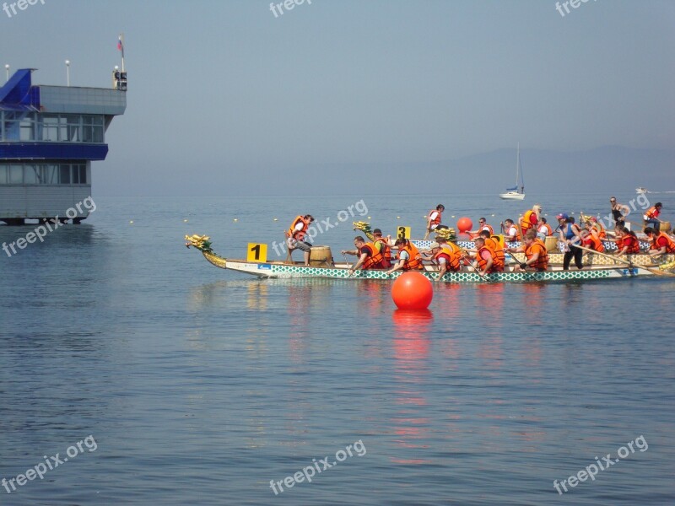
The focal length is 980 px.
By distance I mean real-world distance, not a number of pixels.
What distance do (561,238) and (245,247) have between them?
28874mm

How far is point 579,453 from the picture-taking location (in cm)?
1374

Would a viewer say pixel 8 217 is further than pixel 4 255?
Yes

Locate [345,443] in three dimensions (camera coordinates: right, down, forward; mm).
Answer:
(116, 2758, 14266)

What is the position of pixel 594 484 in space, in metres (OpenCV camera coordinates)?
(3.28, 2.96, 12.58)

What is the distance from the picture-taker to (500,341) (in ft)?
76.0

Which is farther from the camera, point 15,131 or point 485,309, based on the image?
point 15,131

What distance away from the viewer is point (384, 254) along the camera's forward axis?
33438 millimetres

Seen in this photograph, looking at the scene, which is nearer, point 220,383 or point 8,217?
point 220,383

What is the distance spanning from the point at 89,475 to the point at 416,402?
5.93 metres

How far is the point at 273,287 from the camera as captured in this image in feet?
111

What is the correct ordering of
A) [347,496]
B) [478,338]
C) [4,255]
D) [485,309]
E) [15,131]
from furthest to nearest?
[15,131]
[4,255]
[485,309]
[478,338]
[347,496]

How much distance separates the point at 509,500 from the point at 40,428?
7.42 metres

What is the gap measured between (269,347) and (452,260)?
1180cm

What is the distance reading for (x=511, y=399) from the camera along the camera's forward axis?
16.9 m

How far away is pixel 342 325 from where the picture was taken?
2552 centimetres

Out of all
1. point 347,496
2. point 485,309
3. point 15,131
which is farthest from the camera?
point 15,131

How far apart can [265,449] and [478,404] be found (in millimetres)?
4231

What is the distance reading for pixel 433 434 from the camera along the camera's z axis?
14.6m

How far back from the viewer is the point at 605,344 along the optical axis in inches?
898

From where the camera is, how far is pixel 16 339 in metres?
24.0

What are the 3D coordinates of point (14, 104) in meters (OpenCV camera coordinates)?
(-22.63, -10.44, 69.00)

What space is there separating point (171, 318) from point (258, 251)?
7.70 m
